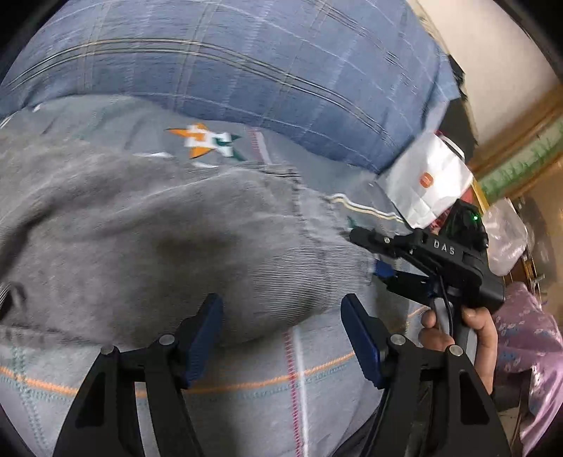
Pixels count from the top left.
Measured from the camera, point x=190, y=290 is 0.121 m away.
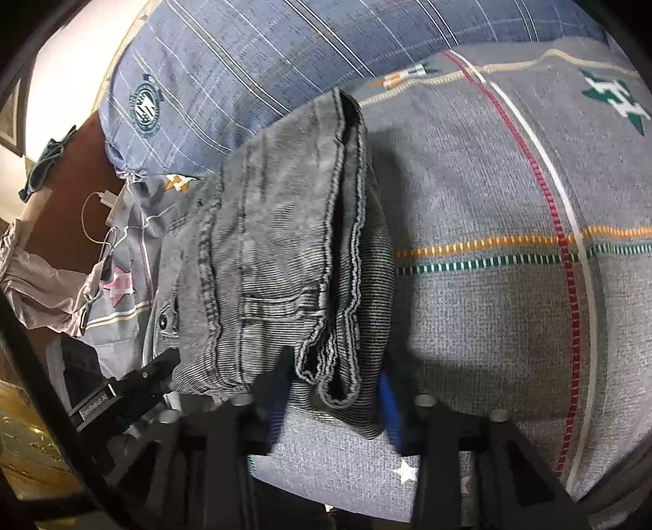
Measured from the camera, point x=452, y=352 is 0.108 m away.
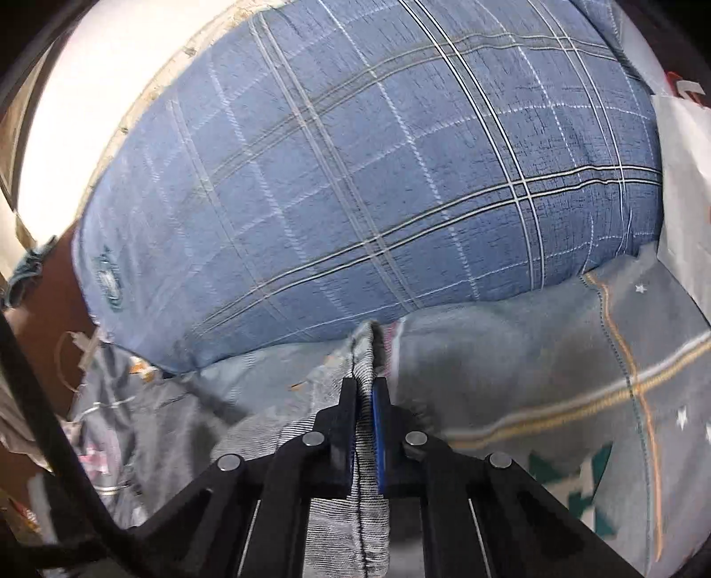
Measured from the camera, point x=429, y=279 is 0.289 m away.
